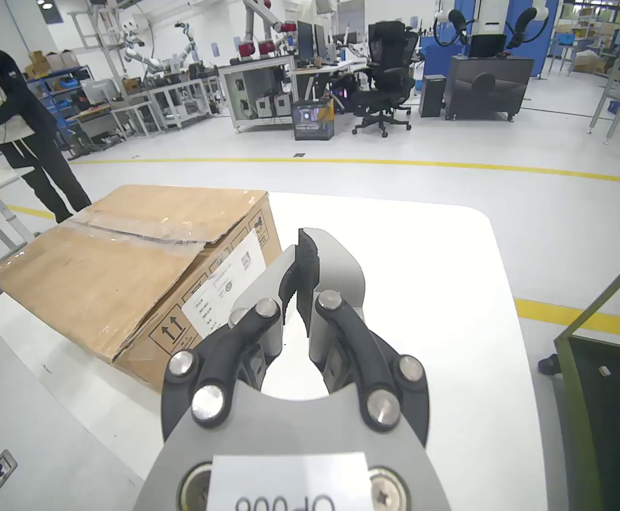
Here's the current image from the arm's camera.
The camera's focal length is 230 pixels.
camera distance: the point at (513, 246) less than the white label at pixel (224, 284)? Answer: No.
Determine whether the point at (511, 268) or the box at pixel (131, 262) is closer to the camera. Answer in a sentence. Answer: It's the box at pixel (131, 262).
Work out how far the point at (115, 403) is from the camera's viewpoint. Answer in m. A rough figure will do. Answer in a sentence. Answer: It's 0.29 m away.
Is the point at (83, 287) less than 0.1 m out from the lens? Answer: No.
i need the depth for the point at (171, 125)
Answer in m. A rough figure will do. Tell me briefly. Answer: About 4.21 m.
1 m: is the point at (409, 58) farther than that from the camera? Answer: Yes.
